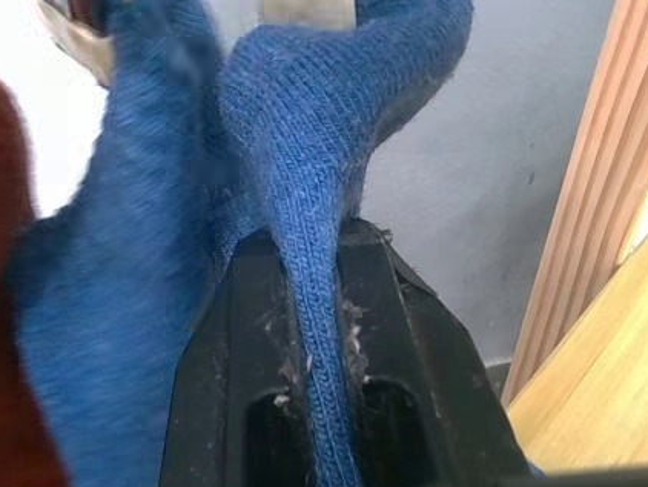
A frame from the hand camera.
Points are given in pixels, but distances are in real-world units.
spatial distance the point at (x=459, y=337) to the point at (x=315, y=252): 0.8 inches.
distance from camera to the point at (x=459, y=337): 2.9 inches.
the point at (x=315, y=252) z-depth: 3.2 inches.
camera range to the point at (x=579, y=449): 9.8 inches.
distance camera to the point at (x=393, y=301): 2.9 inches.
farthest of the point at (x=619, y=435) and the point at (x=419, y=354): The point at (x=619, y=435).
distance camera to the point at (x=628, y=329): 11.4 inches.
